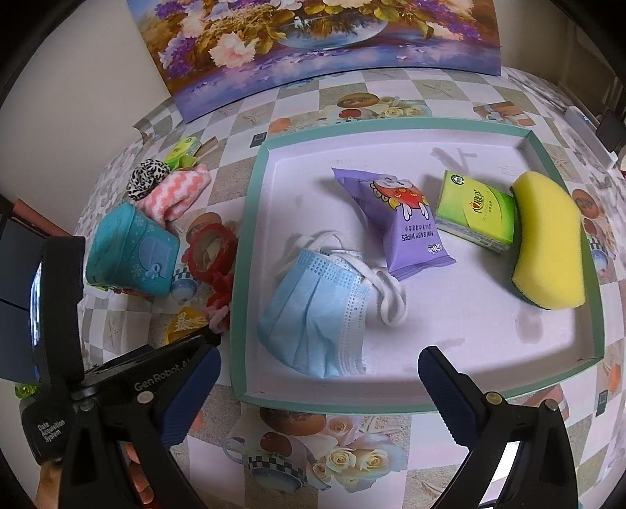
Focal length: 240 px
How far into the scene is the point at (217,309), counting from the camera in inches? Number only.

7.1

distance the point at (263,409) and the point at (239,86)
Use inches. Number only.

18.0

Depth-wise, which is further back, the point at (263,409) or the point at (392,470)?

point at (263,409)

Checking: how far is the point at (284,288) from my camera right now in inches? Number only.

6.1

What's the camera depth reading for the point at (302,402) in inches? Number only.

6.2

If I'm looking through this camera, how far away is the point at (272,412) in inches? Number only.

6.4

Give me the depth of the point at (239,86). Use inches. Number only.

11.8

